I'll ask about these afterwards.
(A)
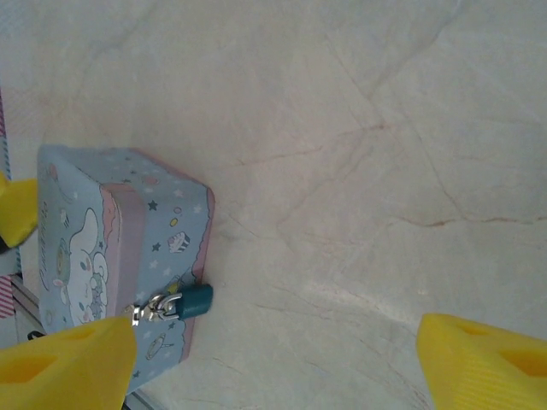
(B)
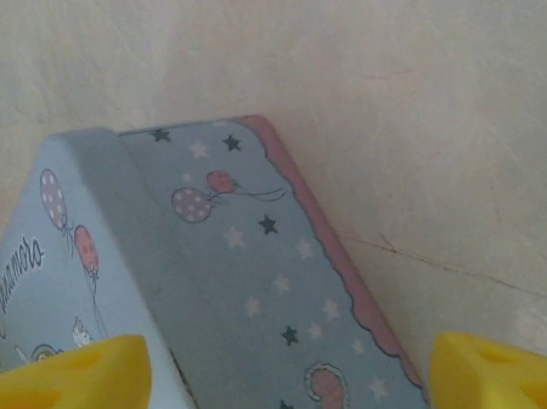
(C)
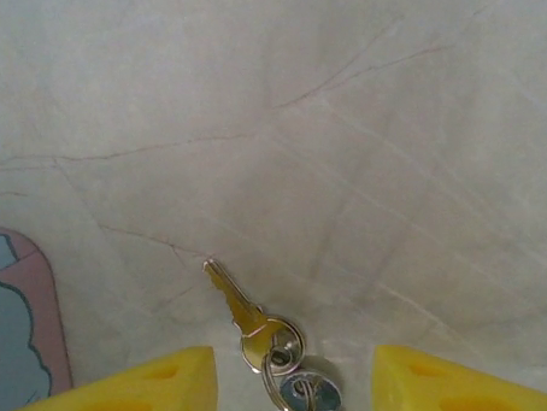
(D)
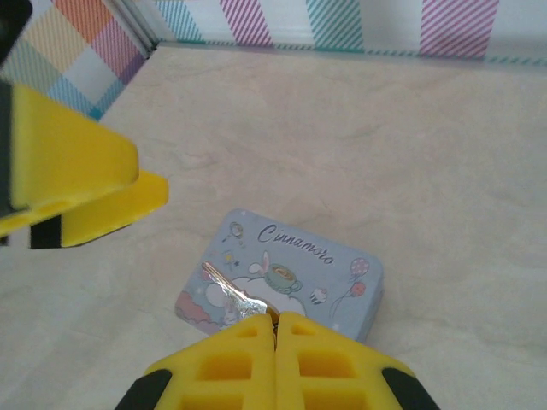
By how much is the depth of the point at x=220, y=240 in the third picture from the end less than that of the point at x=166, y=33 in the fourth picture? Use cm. 61.7 centimetres
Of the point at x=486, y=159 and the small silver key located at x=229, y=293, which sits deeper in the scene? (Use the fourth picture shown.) The point at x=486, y=159
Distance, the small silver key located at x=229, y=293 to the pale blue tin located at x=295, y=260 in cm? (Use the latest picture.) About 7.1 centimetres
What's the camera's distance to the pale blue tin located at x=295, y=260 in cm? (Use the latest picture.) About 31.9 centimetres
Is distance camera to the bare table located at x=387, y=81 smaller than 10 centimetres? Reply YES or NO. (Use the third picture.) YES
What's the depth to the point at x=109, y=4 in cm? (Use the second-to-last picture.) About 9.1 centimetres
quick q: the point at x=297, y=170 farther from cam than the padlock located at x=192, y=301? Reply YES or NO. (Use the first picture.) NO
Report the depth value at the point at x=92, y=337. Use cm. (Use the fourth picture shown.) About 43.9 centimetres
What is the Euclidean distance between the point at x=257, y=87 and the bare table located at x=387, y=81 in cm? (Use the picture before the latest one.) About 2.4 centimetres
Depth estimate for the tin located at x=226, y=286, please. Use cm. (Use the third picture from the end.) About 12.7 centimetres
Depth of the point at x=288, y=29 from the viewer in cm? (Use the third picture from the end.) About 15.7 centimetres
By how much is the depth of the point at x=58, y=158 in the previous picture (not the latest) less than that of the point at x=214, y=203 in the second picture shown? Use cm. 3.3 centimetres
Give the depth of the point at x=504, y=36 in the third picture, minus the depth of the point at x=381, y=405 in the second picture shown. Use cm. -6.1 centimetres
